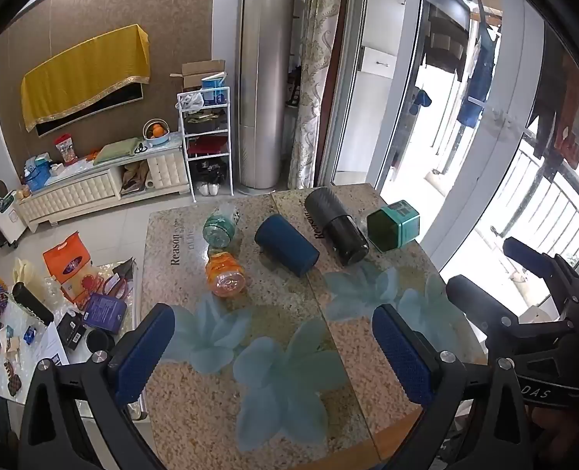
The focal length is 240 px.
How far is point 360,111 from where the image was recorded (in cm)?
152.1

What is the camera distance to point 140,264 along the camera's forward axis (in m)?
1.234

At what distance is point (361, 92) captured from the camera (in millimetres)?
1403

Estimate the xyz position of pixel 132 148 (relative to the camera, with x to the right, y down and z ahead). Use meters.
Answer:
(-1.110, -0.625, 1.344)

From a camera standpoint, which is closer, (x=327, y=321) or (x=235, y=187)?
(x=327, y=321)

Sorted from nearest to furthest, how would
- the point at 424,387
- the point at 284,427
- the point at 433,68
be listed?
the point at 424,387, the point at 284,427, the point at 433,68

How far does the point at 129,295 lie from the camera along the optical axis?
0.644 meters

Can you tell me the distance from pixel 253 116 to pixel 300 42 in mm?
646

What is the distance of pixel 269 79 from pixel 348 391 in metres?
1.539

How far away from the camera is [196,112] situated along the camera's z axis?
1267 millimetres

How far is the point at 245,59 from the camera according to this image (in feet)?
3.729

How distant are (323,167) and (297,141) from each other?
0.343 m

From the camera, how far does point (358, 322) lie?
1.279 ft

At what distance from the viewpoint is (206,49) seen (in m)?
1.228

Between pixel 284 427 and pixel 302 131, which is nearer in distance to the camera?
pixel 284 427

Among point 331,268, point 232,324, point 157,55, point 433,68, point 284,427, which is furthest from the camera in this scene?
point 433,68

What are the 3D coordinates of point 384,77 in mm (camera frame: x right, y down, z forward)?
(699, -1133, 1335)

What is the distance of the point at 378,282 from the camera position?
0.454m

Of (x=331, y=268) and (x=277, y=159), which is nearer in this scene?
(x=331, y=268)

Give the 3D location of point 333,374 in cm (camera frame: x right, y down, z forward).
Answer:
(7.2, 21.9, 32.3)

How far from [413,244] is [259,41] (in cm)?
134.3

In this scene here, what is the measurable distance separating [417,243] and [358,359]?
0.347 metres

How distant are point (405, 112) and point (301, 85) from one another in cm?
67.5
